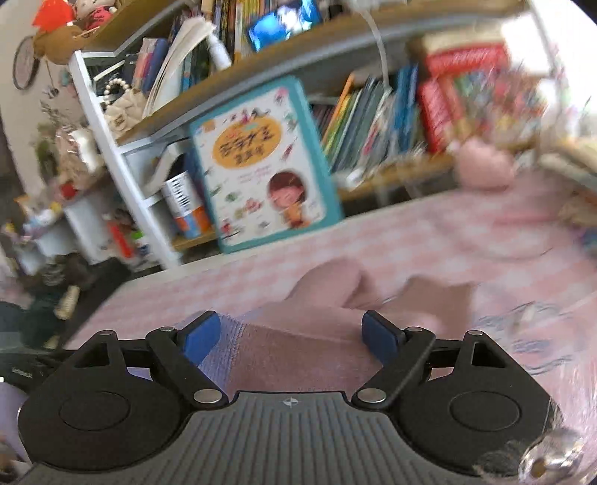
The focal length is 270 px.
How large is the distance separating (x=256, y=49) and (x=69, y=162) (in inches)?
22.06

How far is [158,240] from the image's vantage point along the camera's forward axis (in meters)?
0.604

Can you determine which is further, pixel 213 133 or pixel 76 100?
pixel 76 100

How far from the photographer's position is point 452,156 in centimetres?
40.7

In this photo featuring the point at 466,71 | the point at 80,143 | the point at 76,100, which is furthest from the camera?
the point at 76,100

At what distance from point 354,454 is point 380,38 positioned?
602 mm

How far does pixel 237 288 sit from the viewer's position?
412mm

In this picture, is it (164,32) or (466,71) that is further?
(164,32)

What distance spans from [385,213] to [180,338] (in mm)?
402

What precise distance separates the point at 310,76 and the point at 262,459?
2.090 ft

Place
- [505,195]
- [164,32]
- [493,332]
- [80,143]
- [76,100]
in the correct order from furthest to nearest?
[76,100], [80,143], [164,32], [505,195], [493,332]

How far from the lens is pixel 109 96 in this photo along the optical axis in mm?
489

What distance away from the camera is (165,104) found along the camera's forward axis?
1.495 feet

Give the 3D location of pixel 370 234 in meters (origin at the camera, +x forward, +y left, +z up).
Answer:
(0.395, -0.119, 0.021)

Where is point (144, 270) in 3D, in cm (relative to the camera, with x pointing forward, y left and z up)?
(74.7, 42.7, -6.5)

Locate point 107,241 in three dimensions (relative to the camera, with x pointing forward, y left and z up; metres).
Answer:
(0.876, 0.669, 0.027)

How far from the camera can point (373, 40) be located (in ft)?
1.355

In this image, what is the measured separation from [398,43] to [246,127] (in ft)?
1.277

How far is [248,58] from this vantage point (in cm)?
38.9

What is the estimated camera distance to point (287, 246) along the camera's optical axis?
1.559 feet

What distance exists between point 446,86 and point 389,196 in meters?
0.251

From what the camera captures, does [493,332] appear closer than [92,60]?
Yes

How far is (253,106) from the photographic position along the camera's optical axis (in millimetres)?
468
